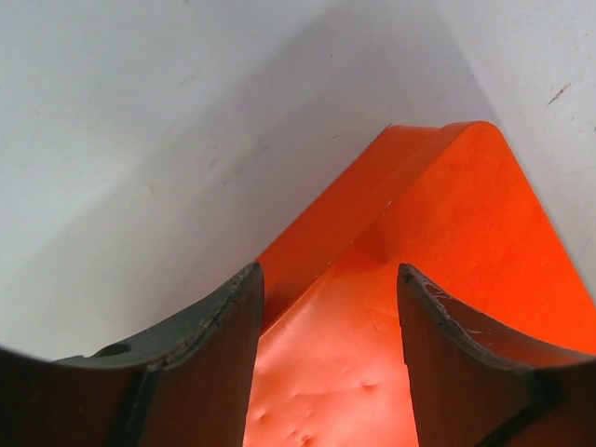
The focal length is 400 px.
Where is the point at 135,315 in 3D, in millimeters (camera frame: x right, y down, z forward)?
(-73, 41, 186)

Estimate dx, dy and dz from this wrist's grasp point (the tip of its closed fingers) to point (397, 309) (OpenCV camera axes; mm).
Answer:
(28, 17, 10)

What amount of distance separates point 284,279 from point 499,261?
0.097 m

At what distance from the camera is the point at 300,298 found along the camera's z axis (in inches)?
5.63

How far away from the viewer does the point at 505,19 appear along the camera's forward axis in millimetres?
216

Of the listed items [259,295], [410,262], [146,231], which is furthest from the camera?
[146,231]

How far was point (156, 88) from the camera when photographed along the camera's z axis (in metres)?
0.167

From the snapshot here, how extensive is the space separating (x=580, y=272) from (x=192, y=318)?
1.043 feet

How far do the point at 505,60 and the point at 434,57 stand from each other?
52mm

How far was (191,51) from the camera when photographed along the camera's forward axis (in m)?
0.168

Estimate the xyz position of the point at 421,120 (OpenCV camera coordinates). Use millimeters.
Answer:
(67, -56, 213)

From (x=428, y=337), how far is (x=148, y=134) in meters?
0.136

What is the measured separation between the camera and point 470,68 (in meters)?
0.216

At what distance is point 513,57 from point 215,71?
6.81 inches

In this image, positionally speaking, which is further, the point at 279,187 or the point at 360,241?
the point at 279,187

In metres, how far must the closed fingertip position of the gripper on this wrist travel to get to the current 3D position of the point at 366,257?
0.015

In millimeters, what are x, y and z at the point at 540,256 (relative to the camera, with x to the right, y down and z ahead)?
(116, 16, 180)

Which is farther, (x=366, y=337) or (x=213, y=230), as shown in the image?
(x=213, y=230)

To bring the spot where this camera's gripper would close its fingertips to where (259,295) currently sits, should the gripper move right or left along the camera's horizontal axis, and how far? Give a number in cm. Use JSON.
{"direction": "left", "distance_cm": 2.5}

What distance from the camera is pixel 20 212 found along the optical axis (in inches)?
6.39

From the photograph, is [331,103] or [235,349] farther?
[331,103]

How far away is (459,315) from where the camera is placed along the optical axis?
0.090 m

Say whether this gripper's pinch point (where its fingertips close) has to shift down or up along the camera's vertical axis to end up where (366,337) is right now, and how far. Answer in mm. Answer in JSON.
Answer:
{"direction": "down", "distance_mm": 27}

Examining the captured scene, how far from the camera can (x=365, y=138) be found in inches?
8.02

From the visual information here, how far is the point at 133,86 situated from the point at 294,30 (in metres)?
0.073

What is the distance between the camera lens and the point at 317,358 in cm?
15.1

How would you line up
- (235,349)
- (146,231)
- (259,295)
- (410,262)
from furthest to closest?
(146,231), (410,262), (259,295), (235,349)
